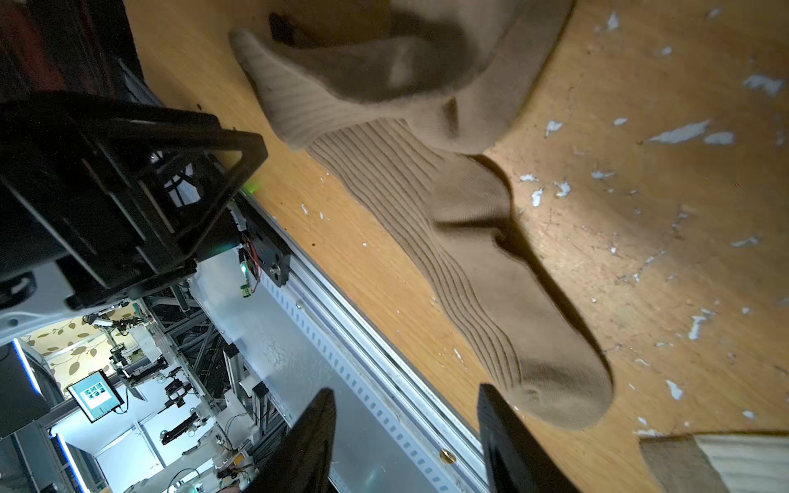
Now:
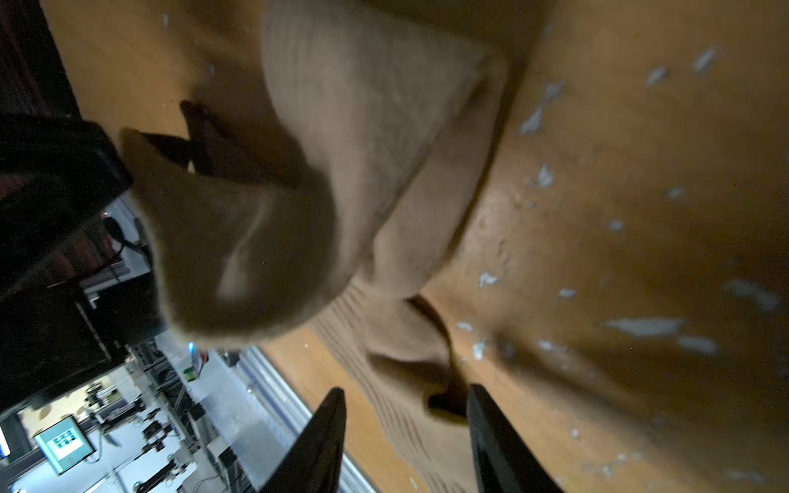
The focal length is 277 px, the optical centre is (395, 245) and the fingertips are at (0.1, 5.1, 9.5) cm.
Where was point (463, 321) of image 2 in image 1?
[526, 173]
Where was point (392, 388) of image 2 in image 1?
[460, 240]
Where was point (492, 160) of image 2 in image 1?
[570, 16]
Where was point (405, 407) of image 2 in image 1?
[467, 260]
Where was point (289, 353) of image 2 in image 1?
[345, 258]
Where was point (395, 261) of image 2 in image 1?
[480, 112]
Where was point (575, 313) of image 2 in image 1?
[624, 138]
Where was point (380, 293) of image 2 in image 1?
[455, 157]
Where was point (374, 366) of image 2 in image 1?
[441, 230]
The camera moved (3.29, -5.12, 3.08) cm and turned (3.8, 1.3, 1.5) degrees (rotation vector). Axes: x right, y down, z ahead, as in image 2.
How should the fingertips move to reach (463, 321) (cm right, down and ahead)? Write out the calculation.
Same point in image 1: (526, 173)
Lens distortion: small
Without the rotation = (526, 173) rotated by (-3.8, -1.3, -1.5) degrees = (515, 190)
Parallax in y = 190 - 321 = -131 px
Pixels from centre = 190 - 245 = -55 px
Depth = (focal length * move down - pixels from centre * move ahead) / parallax = (277 * (-5.12) - (-55) * 3.08) / (-131) = (-1418.24 - (-169.4)) / (-131) = -1248.84 / (-131) = 9.5 cm
Right of the camera ~ 2.3 cm
Down from the camera ~ 2.4 cm
From the fingertips = (right, down, depth) - fingertips = (2.3, 2.4, 9.5) - (0.1, 5.1, 9.5) = (2.2, -2.7, 0.0) cm
Would closing now pinch that exact spot? no
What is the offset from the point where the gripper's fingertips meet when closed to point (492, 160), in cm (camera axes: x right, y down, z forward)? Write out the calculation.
Same point in image 1: (570, 16)
Lens distortion: small, but non-square pixels can throw off triangulation
Estimated depth ~ 7.7 cm
Right of the camera ~ 2.7 cm
Down from the camera ~ -2.2 cm
From the fingertips = (right, down, depth) - fingertips = (2.7, -2.2, 7.7) - (0.1, 5.1, 9.5) = (2.6, -7.3, -1.8) cm
Would closing now pinch that exact spot? no
